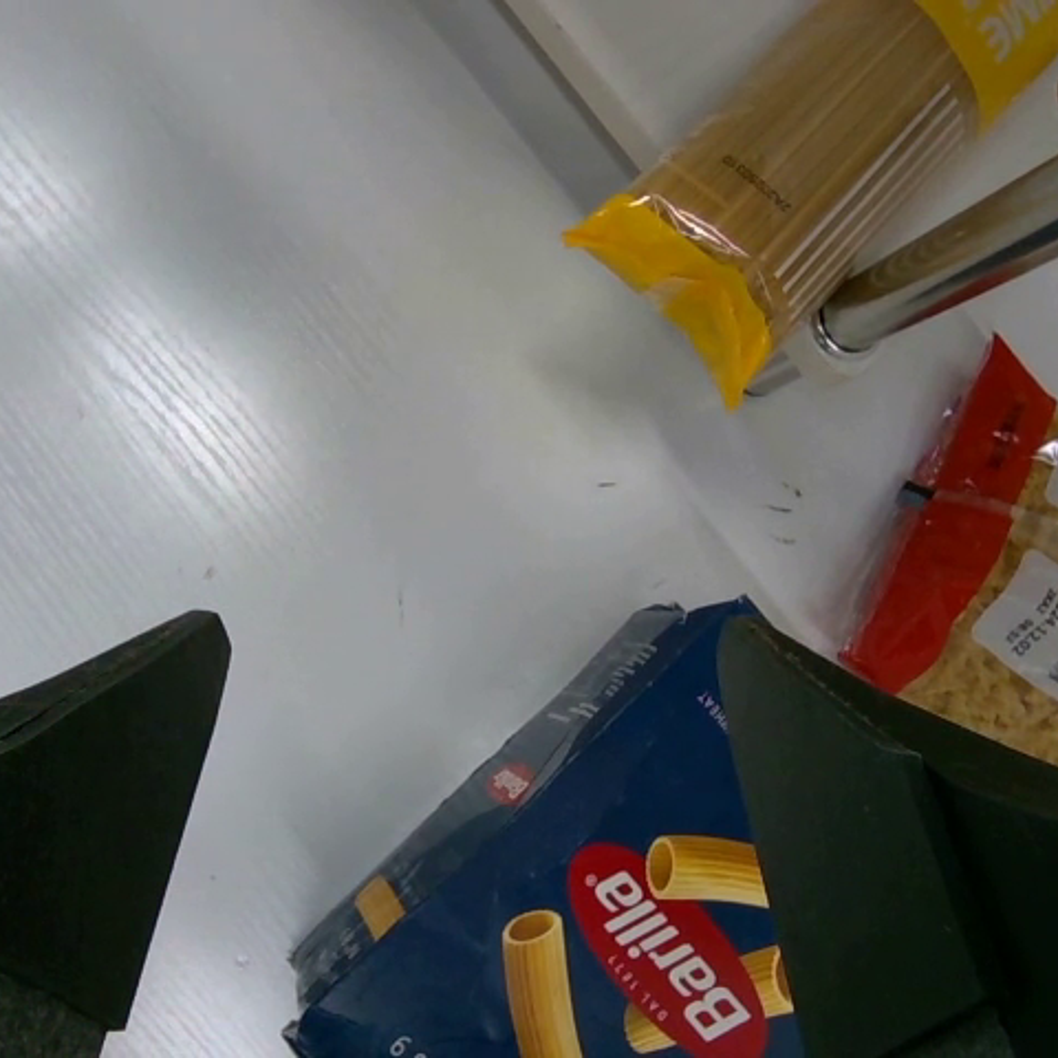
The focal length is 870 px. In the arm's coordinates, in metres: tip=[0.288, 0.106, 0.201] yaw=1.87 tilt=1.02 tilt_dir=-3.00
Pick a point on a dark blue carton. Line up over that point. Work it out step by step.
Dark blue carton: pixel (574, 909)
Spot straight below the gripper: (370, 632)
Gap right in the picture ≈ 0.059 m
Gap up in the picture ≈ -0.086 m
Picture right, in the arm's axes = (cos(yaw), sin(yaw)) = (cos(1.87), sin(1.87)) = (-0.295, 0.956)
Picture up, in the arm's axes = (-sin(yaw), cos(yaw)) = (-0.956, -0.295)
Move = gap right × picture right + gap up × picture up = 0.059 × (-0.295, 0.956) + (-0.086) × (-0.956, -0.295) = (0.065, 0.082) m
New position = tip + move = (0.288, 0.106) + (0.065, 0.082) = (0.353, 0.188) m
Distance to move = √(0.065² + 0.082²) = 0.105 m
Lined up before moving (within 0.02 m)? 0.105 ≥ 0.02, so no
